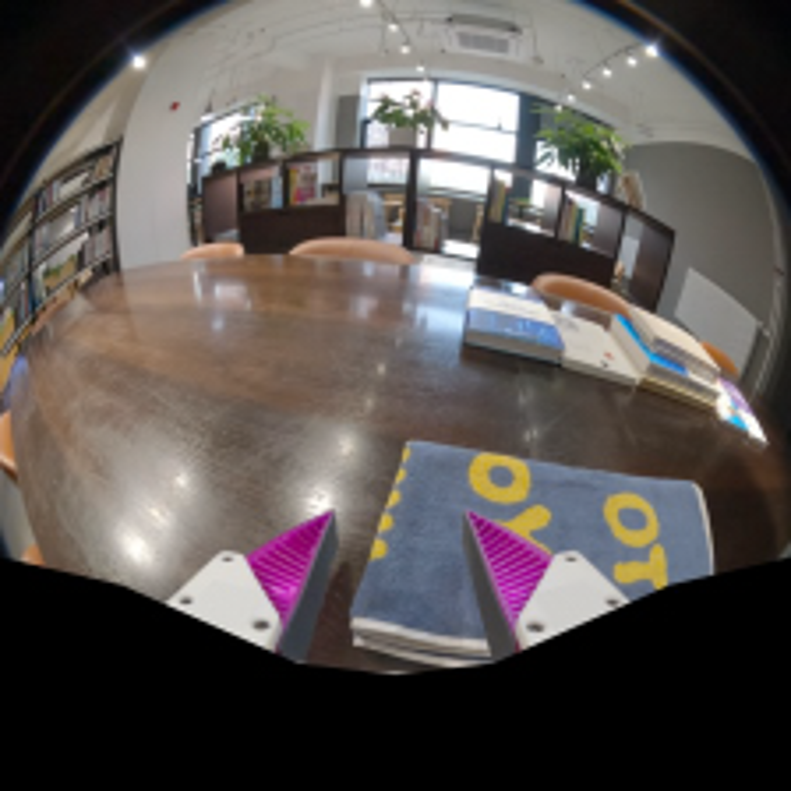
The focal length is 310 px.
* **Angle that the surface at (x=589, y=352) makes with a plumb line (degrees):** 89°
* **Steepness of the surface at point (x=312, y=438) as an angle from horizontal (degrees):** 0°
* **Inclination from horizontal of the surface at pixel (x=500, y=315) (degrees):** 1°
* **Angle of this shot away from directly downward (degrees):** 51°
